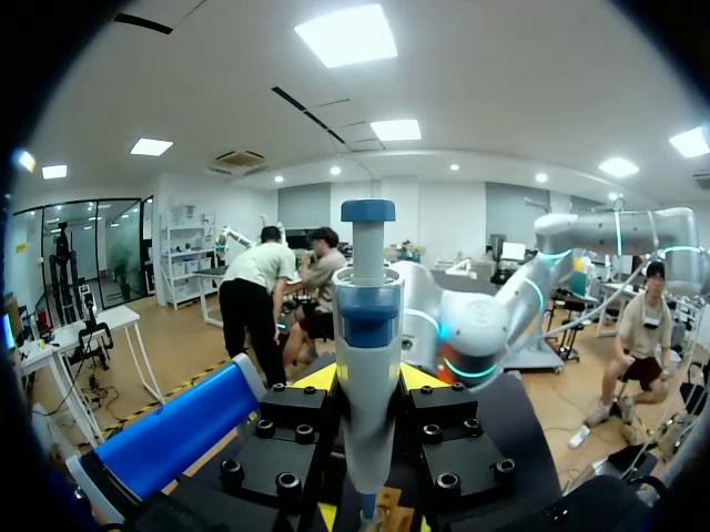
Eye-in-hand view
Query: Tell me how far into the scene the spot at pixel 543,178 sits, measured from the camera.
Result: 3.45 meters
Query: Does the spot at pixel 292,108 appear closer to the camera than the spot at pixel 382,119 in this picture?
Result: Yes
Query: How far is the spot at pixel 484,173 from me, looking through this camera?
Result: 4.01 meters
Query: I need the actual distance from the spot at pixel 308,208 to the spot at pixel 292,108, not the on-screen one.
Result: 3.82 meters
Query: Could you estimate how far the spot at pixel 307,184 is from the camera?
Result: 5.63 meters
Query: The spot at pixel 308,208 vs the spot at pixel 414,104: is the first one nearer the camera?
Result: No
